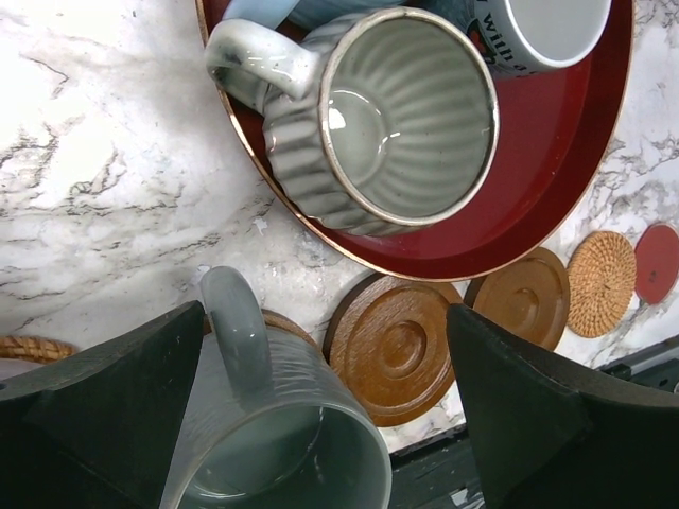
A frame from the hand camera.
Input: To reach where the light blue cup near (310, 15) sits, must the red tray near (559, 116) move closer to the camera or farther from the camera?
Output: closer
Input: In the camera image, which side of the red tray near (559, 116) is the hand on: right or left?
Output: left
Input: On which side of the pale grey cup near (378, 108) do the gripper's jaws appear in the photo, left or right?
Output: left
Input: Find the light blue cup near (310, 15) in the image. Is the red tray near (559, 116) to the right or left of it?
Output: right
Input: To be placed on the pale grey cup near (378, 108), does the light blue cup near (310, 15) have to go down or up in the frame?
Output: down
